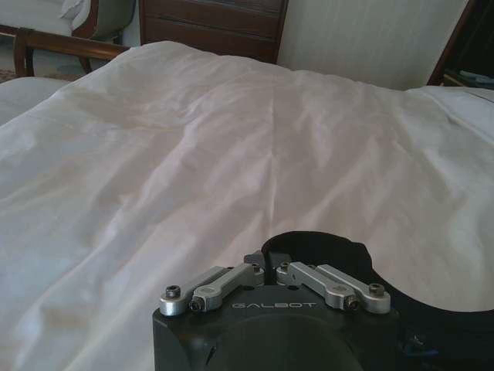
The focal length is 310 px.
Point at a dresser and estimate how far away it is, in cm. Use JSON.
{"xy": [232, 27], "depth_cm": 236.3}
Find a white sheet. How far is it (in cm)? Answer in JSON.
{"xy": [162, 165], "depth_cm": 49.2}
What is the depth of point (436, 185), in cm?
58.1
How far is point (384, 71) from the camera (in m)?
2.923
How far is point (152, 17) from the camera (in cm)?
235.0
